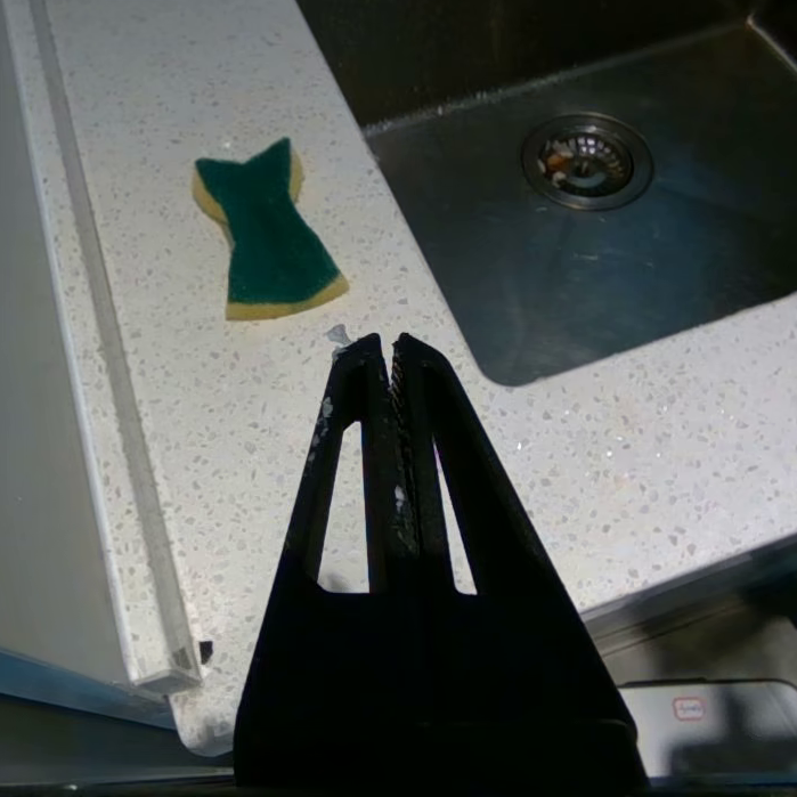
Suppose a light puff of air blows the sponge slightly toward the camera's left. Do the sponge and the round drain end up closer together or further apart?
further apart
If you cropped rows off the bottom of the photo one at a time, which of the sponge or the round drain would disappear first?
the sponge
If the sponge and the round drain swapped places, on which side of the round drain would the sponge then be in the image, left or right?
right
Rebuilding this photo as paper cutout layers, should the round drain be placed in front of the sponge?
no
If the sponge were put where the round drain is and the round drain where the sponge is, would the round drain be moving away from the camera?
no
